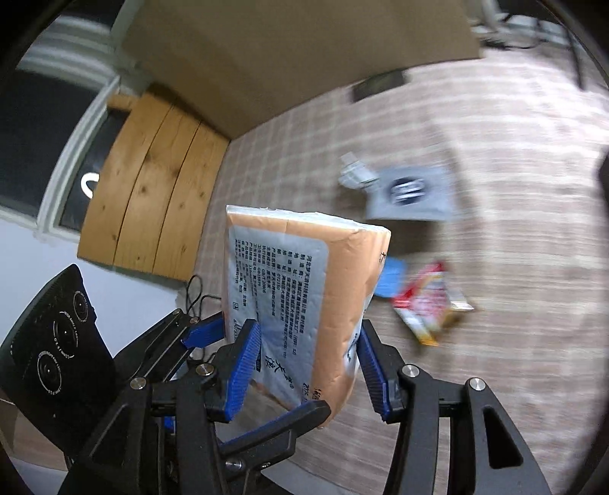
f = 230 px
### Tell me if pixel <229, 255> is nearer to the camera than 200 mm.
Yes

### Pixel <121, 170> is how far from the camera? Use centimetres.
33.6

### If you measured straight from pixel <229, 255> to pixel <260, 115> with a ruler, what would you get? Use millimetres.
417

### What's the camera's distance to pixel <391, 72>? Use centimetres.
25.4

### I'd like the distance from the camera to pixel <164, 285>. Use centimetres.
46.2

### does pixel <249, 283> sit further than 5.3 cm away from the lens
Yes

